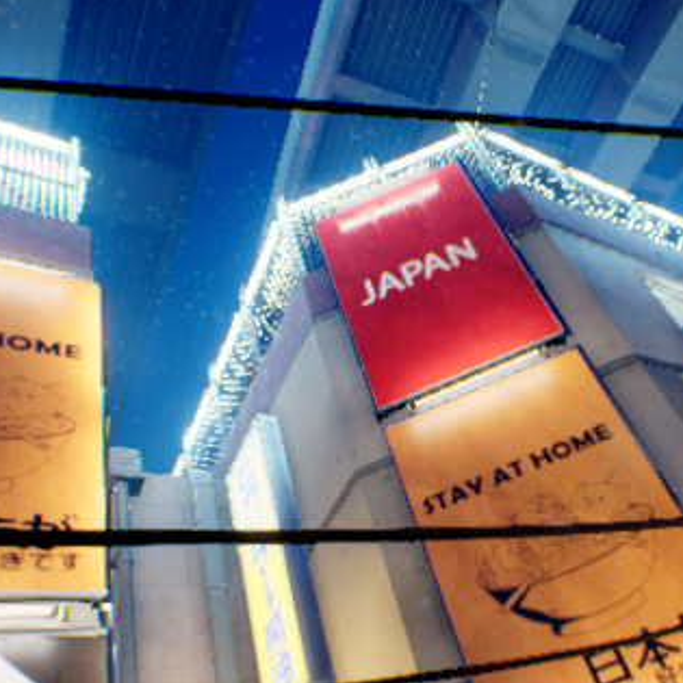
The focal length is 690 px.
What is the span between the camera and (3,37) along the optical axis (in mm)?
19644

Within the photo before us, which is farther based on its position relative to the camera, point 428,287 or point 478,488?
point 428,287

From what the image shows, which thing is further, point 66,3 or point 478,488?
point 66,3

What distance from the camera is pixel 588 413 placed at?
7.75 m

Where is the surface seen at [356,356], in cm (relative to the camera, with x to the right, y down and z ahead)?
(26, 26, 974)

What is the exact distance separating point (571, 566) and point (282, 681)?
4403 millimetres

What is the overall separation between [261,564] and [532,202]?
6939 millimetres

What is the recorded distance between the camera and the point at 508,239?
1023cm

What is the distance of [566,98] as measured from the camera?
77.8ft

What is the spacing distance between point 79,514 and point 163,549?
4.71 metres

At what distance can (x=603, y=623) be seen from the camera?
6103 mm

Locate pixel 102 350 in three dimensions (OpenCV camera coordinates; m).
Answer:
(-2.61, 0.17, 8.36)

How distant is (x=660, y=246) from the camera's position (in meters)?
12.7

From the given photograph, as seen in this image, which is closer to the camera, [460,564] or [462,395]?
[460,564]

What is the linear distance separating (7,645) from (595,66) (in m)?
23.8

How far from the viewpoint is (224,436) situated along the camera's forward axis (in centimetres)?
1442

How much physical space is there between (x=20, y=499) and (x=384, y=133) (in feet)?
63.7

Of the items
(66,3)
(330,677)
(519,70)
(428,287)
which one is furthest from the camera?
(519,70)

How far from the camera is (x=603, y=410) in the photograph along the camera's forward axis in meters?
7.69

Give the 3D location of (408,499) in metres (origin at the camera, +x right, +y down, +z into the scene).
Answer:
(0.80, 1.87, 7.89)

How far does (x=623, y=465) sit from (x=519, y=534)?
5.68 metres

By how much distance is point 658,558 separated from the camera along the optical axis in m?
6.32

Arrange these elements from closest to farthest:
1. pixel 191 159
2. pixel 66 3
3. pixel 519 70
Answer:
pixel 66 3 → pixel 519 70 → pixel 191 159
